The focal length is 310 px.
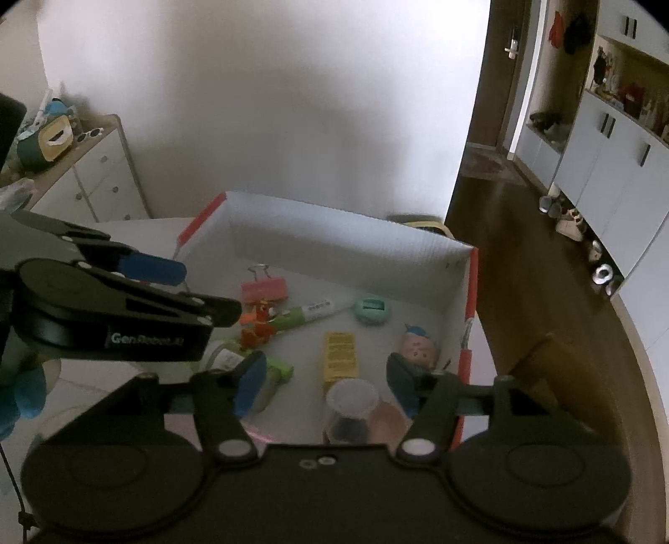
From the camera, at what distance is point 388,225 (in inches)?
11.17

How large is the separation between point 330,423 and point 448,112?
1.020 metres

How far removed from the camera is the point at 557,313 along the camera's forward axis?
1.227 m

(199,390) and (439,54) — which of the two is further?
(439,54)

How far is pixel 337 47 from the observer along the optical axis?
28.45 inches

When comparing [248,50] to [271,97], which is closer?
[248,50]

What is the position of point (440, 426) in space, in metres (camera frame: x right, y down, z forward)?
(0.028, 0.036, 0.070)

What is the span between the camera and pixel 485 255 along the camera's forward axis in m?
1.481

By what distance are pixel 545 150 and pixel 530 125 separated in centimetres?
32.5

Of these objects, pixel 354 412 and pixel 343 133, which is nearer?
pixel 354 412

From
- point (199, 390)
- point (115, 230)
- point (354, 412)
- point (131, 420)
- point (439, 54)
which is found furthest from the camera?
point (439, 54)

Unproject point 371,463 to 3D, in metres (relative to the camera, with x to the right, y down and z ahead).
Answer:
(0.009, 0.037, 0.057)

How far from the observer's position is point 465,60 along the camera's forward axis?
0.714 meters

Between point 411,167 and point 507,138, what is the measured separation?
193.3 cm

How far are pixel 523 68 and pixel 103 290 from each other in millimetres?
2884

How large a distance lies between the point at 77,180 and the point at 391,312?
0.974 metres

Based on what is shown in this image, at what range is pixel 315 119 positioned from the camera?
91.1 centimetres

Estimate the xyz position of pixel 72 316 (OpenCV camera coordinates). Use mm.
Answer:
(-79, 10, 71)

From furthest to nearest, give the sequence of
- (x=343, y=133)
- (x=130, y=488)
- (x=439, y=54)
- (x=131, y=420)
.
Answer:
(x=343, y=133), (x=439, y=54), (x=131, y=420), (x=130, y=488)

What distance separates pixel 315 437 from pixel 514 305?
134.7 cm

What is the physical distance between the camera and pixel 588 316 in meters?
1.206

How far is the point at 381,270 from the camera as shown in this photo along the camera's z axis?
324 millimetres

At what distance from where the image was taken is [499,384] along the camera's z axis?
88 mm
